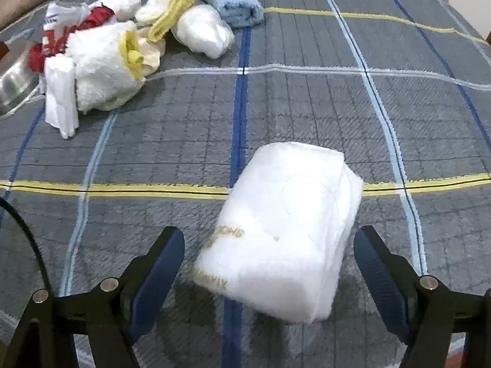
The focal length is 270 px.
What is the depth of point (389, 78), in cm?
20.7
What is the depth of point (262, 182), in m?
0.123
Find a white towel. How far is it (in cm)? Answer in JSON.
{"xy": [272, 253], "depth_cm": 10.5}
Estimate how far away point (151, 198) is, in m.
0.146
